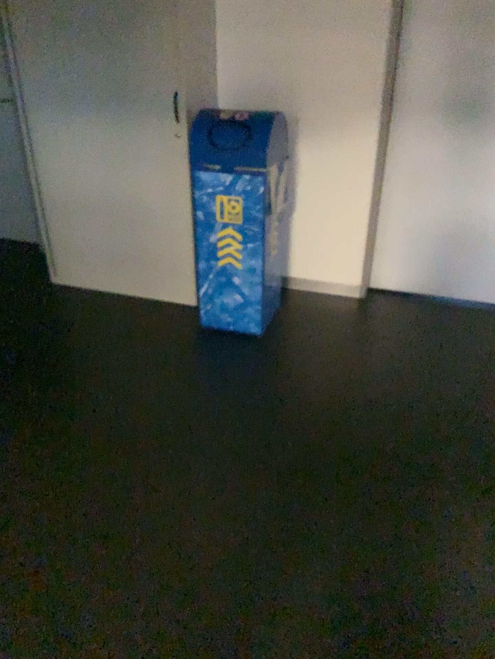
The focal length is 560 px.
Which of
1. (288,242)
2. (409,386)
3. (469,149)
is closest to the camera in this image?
(409,386)

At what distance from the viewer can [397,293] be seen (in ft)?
11.2

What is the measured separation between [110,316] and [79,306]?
0.25 m

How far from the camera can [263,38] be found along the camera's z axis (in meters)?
2.86

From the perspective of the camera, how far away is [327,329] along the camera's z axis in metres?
3.00

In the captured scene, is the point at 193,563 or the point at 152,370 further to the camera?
the point at 152,370

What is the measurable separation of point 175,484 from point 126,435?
0.35 meters

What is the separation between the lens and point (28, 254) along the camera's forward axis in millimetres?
3990

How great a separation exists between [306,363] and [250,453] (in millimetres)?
702

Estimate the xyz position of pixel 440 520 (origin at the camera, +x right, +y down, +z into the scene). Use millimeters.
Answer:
(649, 660, 1853)

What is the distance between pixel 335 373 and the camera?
8.63 ft

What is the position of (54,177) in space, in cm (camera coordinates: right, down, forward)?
(-110, -83, 317)

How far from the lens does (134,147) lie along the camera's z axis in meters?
2.92

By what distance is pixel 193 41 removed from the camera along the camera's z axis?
2.62m

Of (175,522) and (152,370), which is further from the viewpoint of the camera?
(152,370)

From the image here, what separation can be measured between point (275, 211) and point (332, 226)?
41 centimetres

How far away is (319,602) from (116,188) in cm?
233

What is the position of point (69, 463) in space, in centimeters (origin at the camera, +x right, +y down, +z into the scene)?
(-66, 53, 208)

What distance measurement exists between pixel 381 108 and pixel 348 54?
12.4 inches

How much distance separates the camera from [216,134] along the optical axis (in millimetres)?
2529

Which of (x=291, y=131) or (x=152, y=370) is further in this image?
(x=291, y=131)

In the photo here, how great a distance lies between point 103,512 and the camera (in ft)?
6.15

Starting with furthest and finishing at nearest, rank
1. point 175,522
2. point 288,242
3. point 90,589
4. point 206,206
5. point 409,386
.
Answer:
point 288,242 → point 206,206 → point 409,386 → point 175,522 → point 90,589
